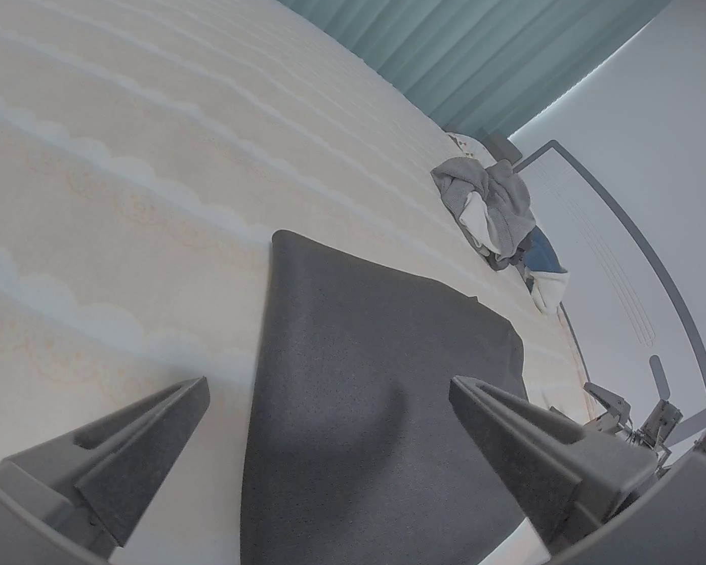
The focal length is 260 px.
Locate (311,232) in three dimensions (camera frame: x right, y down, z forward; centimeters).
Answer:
(-2.8, -3.4, 17.5)

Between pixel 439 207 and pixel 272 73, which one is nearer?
pixel 272 73

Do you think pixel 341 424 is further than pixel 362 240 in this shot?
No

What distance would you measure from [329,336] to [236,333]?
4.5 centimetres

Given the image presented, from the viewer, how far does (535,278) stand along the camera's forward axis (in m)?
0.62

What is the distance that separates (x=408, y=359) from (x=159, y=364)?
0.13 m

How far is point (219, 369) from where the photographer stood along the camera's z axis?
9.9cm

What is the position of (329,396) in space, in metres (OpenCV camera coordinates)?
(-0.010, 0.051, 0.113)

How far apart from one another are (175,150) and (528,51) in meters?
1.84

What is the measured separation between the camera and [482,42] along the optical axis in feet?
3.25

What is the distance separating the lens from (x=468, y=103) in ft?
4.33

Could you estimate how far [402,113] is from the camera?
0.68m

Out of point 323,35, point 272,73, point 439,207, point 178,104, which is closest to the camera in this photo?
point 178,104

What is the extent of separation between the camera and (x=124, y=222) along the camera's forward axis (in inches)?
3.58

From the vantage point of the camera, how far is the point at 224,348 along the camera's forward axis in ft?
0.34

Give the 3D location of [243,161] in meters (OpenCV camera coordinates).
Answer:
(-0.075, -0.083, 0.160)

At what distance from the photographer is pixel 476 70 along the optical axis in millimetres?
1134

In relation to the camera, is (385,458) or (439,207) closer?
(385,458)

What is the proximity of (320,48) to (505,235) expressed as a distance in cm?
62.5

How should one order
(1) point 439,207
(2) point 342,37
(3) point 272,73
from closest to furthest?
1. (3) point 272,73
2. (1) point 439,207
3. (2) point 342,37

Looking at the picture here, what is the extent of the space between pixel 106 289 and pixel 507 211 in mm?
500

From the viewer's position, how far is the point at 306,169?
8.08 inches

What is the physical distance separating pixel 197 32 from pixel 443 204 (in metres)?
0.45
